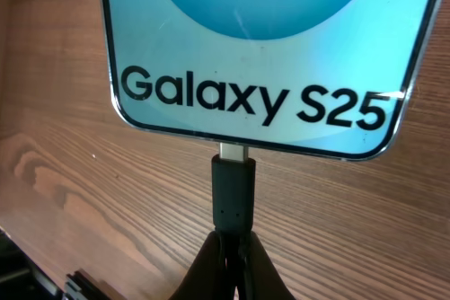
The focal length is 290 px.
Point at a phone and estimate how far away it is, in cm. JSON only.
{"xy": [267, 62], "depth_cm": 6.3}
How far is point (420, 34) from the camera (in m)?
0.055
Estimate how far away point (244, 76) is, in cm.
6.6
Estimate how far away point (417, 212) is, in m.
0.224
